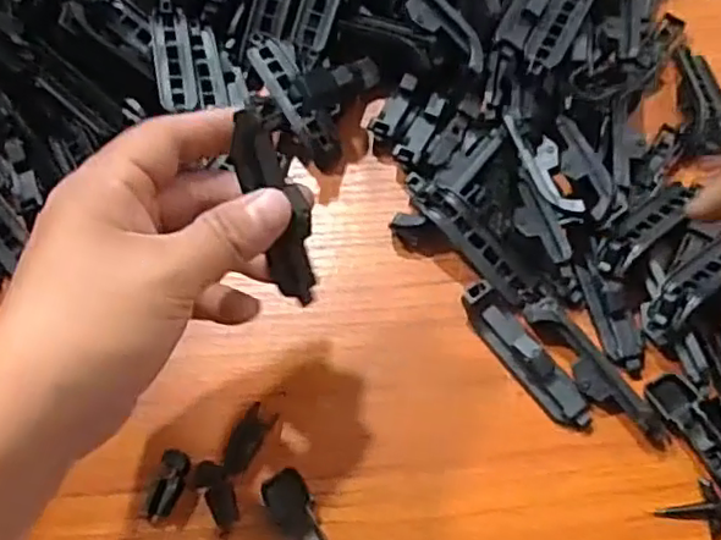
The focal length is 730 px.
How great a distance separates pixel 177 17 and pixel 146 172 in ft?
0.57

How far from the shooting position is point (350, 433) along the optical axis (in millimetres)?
320

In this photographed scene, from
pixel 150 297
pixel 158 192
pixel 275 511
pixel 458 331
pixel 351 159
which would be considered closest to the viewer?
pixel 150 297

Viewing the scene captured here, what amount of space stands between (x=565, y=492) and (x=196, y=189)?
0.634 ft

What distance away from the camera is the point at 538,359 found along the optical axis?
31.1 cm

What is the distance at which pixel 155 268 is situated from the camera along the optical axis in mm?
217

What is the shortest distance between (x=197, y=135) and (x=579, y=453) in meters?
0.20

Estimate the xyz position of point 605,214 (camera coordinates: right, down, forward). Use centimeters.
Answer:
(10.5, -2.4, 31.3)

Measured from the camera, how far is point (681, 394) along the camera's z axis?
0.31 m

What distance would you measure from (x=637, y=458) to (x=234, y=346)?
7.21 inches

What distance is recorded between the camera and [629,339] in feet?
1.06

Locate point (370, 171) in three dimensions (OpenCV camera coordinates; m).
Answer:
(0.005, -0.050, 0.375)

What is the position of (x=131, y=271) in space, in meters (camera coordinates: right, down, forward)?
(-0.066, 0.001, 0.211)

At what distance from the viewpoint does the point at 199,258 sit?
22.8cm

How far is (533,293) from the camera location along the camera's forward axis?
0.34m

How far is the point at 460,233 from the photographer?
0.34 metres

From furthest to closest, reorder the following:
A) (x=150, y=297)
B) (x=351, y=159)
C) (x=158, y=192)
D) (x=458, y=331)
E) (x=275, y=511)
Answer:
1. (x=351, y=159)
2. (x=458, y=331)
3. (x=275, y=511)
4. (x=158, y=192)
5. (x=150, y=297)

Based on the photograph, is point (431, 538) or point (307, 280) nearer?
point (307, 280)

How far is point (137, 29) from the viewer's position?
38.8cm

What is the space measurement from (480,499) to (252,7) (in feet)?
0.89

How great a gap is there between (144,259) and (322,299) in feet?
0.45

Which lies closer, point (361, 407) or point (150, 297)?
point (150, 297)

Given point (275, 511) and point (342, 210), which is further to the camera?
point (342, 210)
